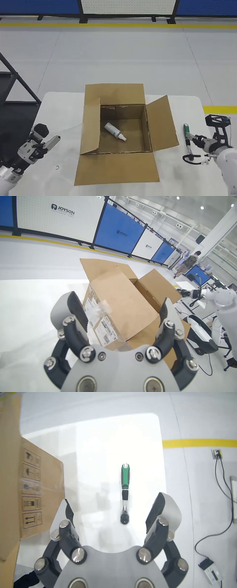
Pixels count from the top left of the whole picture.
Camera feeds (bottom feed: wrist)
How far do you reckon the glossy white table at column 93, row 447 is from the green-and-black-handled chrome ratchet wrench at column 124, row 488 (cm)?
20.0 cm

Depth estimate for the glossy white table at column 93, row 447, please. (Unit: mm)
337 mm

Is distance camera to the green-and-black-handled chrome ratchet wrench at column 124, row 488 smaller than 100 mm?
nope

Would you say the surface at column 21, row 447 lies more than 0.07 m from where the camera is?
yep

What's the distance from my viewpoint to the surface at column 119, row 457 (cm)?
32.4 cm

